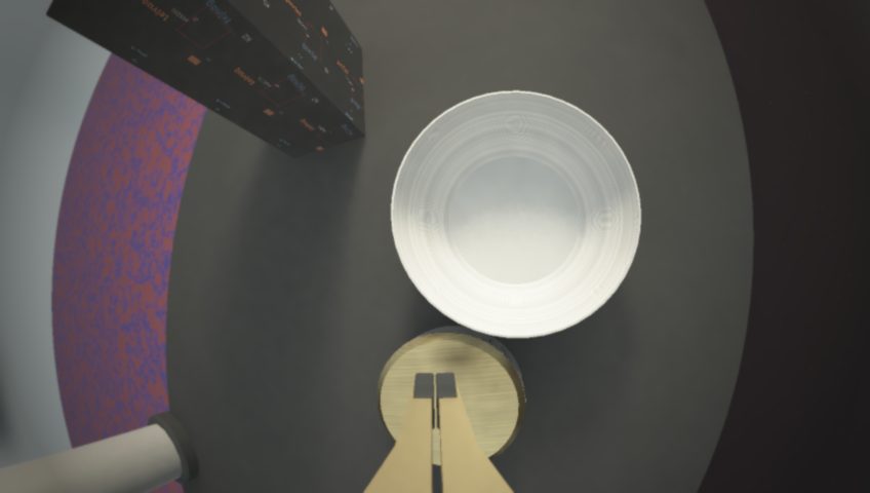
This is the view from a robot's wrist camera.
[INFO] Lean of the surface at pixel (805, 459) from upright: 0°
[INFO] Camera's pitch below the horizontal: 76°
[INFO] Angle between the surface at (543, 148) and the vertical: 47°
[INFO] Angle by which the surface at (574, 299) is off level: 56°
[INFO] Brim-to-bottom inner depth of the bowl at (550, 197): 4 centimetres
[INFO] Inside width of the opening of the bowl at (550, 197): 13 centimetres
